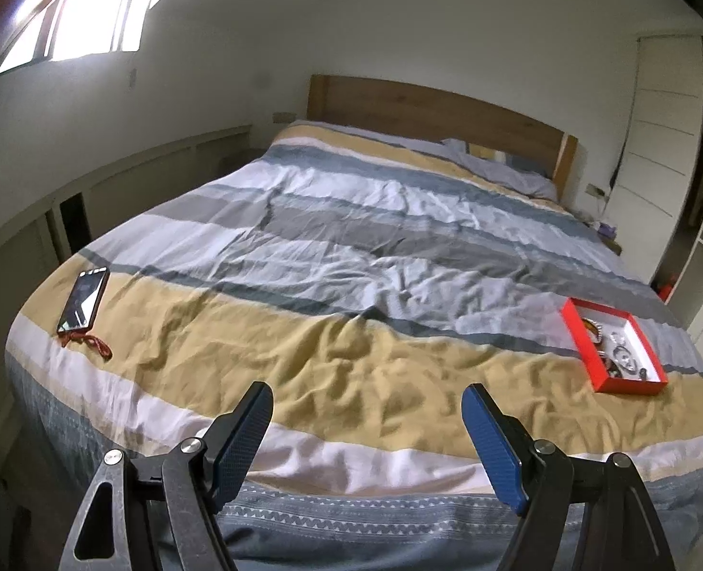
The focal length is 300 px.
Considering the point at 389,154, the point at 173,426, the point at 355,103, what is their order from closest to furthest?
1. the point at 173,426
2. the point at 389,154
3. the point at 355,103

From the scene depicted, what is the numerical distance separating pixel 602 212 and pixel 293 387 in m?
2.55

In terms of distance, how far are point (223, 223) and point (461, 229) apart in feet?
1.91

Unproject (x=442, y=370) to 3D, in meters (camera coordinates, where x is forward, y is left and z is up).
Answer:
(0.328, -0.107, -0.100)

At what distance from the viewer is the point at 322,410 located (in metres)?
0.27

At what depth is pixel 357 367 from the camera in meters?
0.32

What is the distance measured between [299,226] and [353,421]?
43.9 centimetres

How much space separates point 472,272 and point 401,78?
5.550 ft

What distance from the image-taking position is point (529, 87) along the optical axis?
138.2 cm

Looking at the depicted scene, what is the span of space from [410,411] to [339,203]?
1.948 ft

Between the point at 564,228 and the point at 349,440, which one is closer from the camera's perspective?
the point at 349,440

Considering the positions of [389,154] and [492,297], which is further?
[389,154]

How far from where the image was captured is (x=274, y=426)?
0.24m

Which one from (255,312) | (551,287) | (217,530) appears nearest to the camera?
(217,530)

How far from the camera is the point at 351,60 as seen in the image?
1.55 metres

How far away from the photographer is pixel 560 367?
33.9cm

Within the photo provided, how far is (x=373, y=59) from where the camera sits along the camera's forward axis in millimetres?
1522

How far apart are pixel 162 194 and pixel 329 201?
3.637 ft

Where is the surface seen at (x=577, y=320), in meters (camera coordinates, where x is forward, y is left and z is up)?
(0.414, -0.404, -0.055)

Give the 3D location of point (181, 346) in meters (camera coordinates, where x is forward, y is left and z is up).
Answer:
(0.311, 0.207, -0.070)

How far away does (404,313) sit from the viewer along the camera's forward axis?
413 mm

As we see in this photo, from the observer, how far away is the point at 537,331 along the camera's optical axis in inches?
16.31
